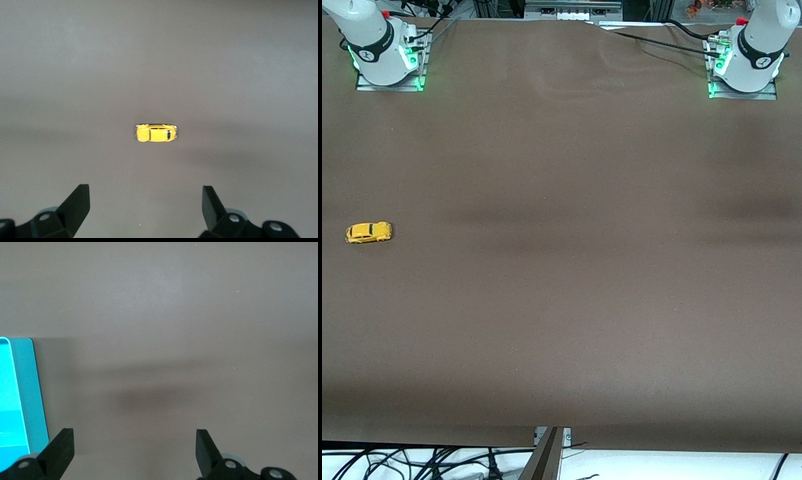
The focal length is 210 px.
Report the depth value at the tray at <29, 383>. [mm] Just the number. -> 502
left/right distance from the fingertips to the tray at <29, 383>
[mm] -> left: 281
